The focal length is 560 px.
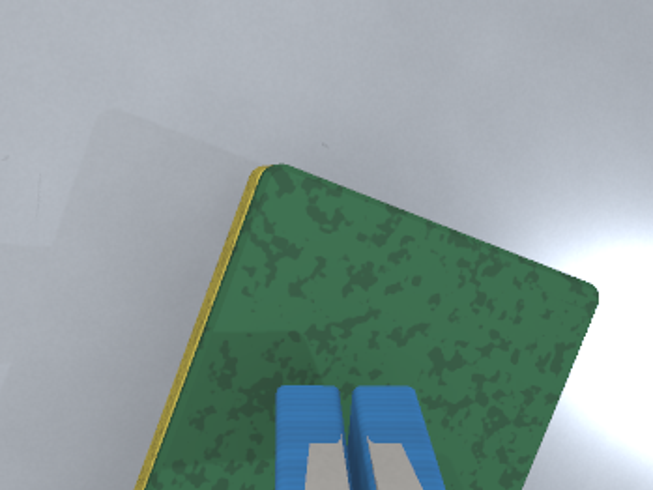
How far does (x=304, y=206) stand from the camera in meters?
0.086

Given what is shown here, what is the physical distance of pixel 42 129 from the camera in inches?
3.88

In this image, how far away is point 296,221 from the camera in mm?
86

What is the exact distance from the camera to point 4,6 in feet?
0.310

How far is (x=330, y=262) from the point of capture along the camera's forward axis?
88mm

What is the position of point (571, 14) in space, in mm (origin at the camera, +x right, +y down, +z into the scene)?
(50, -48, 120)

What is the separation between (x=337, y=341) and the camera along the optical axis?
90mm

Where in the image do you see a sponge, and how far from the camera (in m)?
(345, 328), 0.090 m

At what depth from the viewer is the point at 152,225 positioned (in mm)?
105

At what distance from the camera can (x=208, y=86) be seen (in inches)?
4.11

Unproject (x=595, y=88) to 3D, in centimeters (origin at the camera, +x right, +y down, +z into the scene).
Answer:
(5.7, -3.3, 12.3)
